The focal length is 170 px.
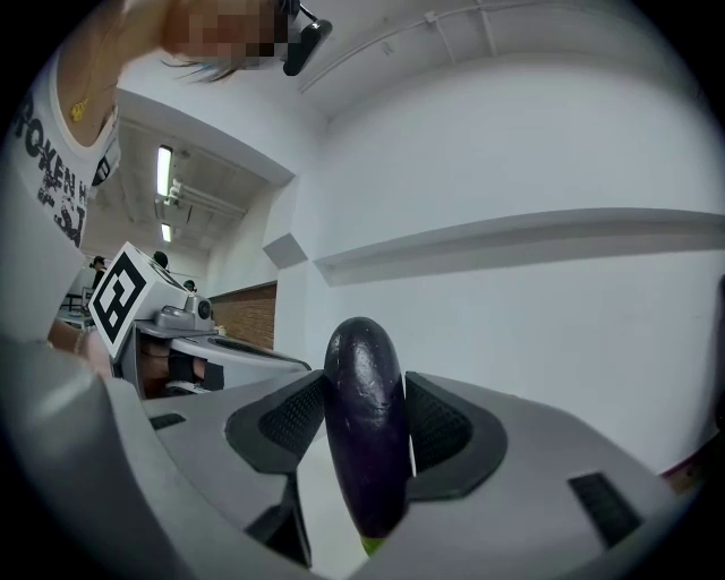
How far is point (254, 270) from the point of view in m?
1.93

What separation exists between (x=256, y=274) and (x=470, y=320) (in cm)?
214.5

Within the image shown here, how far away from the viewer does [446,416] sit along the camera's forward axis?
0.202ft

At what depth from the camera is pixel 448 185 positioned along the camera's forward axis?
2.286 ft

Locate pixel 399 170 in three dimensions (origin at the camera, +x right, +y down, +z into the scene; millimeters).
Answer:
(198, -678, 860)

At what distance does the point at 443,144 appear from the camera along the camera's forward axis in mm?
726

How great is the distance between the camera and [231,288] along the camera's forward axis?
2.45 metres

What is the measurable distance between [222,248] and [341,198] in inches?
164.95

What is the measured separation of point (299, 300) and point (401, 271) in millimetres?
708

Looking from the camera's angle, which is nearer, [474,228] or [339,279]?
[474,228]

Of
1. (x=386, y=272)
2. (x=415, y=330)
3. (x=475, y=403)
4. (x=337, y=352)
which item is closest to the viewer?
(x=475, y=403)

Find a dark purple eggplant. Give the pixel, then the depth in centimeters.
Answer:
(366, 419), 8.0 centimeters

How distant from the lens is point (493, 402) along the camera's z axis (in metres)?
0.06

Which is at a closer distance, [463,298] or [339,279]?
[463,298]

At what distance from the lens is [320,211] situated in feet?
3.92

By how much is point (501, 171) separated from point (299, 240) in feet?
3.94

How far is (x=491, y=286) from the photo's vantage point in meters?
0.67

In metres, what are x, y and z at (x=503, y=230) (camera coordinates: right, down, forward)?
(0.639, -0.267, 0.638)
